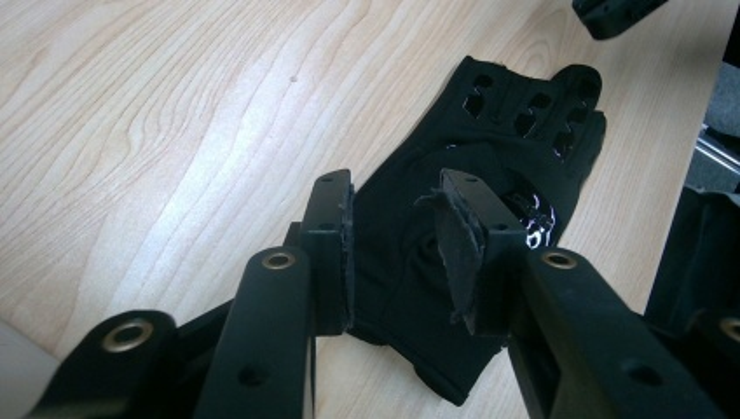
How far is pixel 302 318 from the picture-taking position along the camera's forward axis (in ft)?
0.20

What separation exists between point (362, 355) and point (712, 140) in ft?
4.52

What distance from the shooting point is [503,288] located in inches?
3.30

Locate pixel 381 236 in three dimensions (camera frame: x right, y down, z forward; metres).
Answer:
(0.005, 0.013, 0.184)

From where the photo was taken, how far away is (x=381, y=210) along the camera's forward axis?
0.627 ft

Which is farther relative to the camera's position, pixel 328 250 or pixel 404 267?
pixel 404 267

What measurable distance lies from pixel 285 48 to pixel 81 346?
21.2 cm

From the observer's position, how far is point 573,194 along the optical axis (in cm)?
21.1

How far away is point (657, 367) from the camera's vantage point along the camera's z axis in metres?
0.05

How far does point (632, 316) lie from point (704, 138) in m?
1.40

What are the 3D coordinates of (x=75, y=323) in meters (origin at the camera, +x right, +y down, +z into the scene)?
(-0.130, 0.051, 0.166)

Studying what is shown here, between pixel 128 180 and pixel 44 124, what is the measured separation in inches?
2.17

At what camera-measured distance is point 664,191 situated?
23.0cm

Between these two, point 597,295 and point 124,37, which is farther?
point 124,37

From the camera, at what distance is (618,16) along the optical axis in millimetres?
203

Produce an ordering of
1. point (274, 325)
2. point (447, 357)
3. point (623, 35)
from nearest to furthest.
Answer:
point (274, 325)
point (447, 357)
point (623, 35)

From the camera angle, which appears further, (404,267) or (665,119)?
(665,119)

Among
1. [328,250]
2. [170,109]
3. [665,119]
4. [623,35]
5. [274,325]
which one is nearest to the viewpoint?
[274,325]

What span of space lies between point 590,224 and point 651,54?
0.489 ft

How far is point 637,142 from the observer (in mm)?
240

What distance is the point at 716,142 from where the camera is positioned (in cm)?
109.0

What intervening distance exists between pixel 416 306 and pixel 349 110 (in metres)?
0.12

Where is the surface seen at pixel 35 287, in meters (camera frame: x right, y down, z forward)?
(-0.151, 0.035, 0.169)
